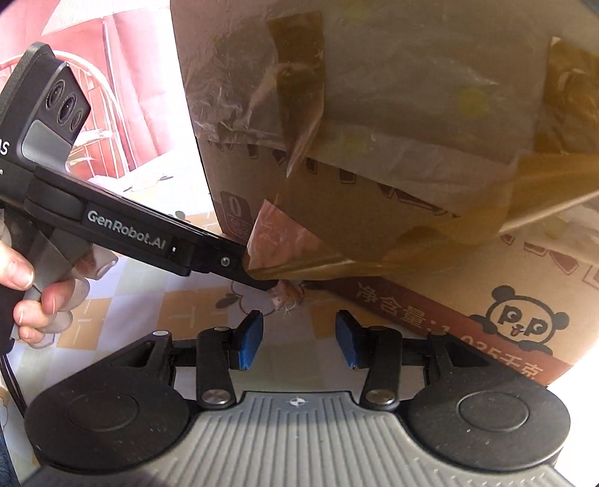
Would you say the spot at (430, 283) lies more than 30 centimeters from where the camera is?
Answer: No
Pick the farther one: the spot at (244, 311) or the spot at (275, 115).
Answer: spot at (244, 311)
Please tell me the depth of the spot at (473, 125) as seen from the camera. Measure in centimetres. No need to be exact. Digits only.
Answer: 7
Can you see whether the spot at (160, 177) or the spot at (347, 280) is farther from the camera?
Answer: spot at (160, 177)
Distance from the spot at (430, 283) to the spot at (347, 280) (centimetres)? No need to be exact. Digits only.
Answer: 5
